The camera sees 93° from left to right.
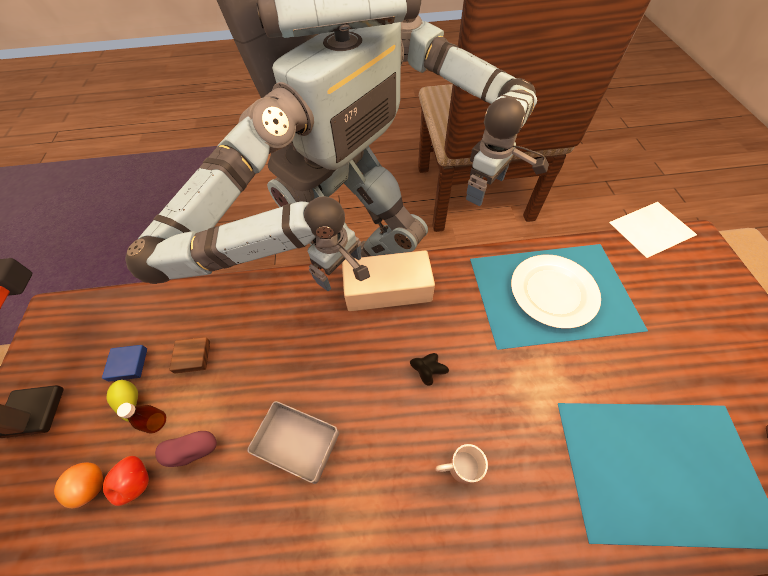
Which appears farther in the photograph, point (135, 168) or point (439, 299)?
point (135, 168)

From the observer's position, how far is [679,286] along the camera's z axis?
3.687 feet

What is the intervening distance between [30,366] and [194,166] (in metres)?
1.963

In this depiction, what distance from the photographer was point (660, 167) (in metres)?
2.519

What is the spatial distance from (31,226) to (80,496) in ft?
7.872

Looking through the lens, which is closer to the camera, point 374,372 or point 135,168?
point 374,372

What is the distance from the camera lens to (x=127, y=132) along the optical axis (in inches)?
114.12

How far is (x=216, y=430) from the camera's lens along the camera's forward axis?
93.9cm

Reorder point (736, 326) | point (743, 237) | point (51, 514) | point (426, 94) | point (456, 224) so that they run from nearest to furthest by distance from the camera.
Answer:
point (51, 514), point (736, 326), point (743, 237), point (426, 94), point (456, 224)

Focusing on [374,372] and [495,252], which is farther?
[495,252]

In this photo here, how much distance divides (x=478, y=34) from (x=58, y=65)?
4254 millimetres

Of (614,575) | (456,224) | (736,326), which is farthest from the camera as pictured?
(456,224)

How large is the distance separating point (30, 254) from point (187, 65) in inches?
87.77

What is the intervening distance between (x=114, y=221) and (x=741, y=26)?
4774mm

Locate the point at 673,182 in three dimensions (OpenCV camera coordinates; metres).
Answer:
(1.929, -0.703, 2.440)

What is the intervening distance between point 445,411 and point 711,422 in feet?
2.156

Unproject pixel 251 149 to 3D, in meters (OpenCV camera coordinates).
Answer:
(-0.310, -0.324, 0.857)

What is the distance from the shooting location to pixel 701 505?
821 millimetres

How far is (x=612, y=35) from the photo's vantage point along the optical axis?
133.3 centimetres

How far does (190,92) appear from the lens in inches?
124.96

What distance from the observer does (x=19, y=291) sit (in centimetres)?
93.2

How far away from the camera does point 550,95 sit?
150.5 cm

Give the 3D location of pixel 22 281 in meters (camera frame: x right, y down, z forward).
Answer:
(-0.929, -0.017, 0.941)
